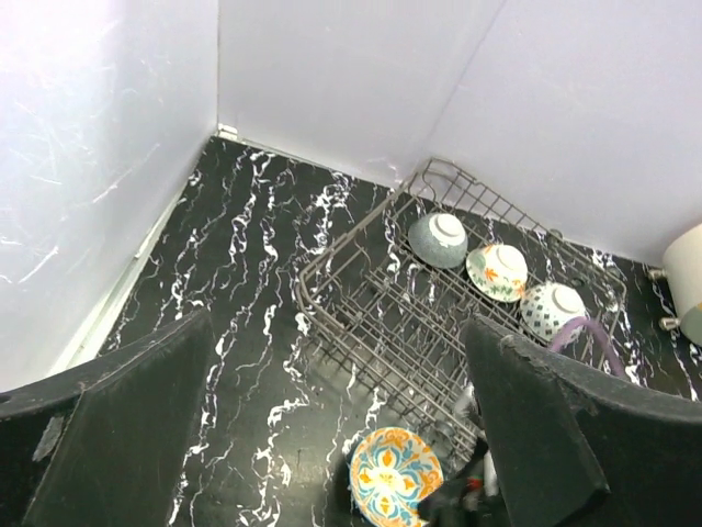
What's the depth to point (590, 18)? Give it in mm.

609

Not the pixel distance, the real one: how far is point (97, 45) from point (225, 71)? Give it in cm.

35.9

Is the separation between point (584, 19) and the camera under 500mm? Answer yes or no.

no

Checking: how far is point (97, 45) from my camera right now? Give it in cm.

43.4

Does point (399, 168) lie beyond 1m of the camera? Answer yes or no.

no

